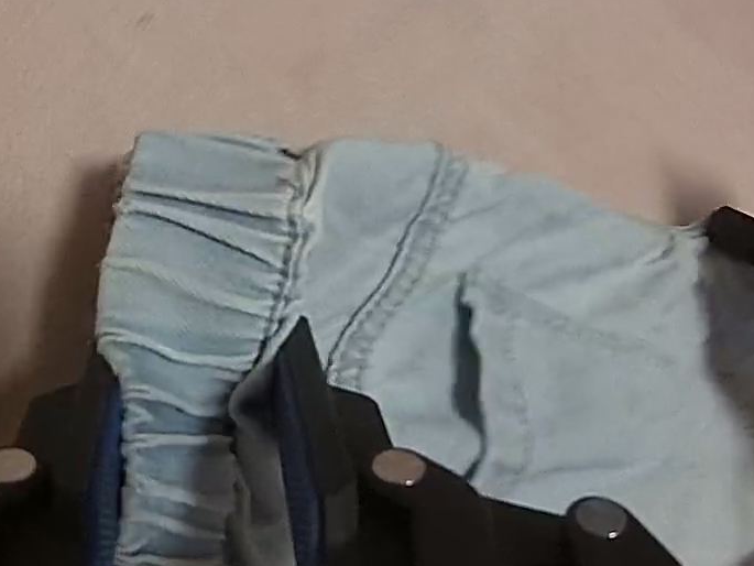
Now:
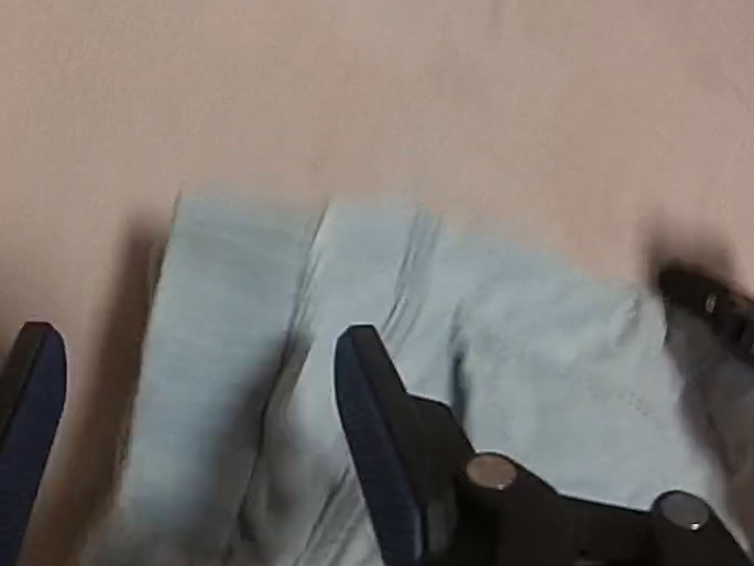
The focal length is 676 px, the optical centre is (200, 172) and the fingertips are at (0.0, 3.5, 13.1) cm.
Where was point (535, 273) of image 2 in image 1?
[558, 216]
